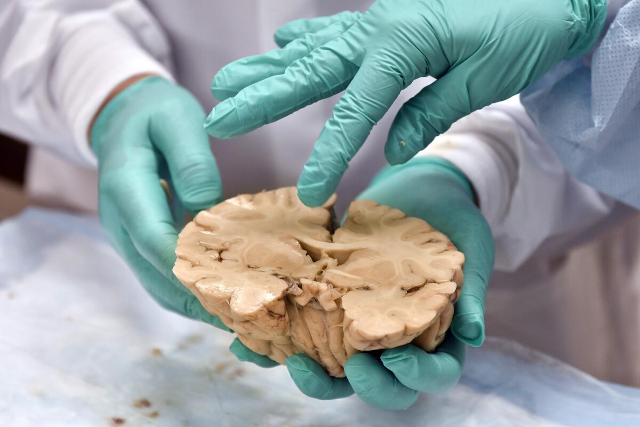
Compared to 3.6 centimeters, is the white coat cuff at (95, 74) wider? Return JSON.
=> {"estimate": true}
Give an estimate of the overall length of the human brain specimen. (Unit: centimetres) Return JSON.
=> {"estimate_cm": 12.7}
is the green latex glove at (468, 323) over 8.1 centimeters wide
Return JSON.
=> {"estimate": true}
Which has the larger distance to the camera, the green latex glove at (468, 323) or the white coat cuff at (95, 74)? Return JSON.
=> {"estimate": "white coat cuff"}
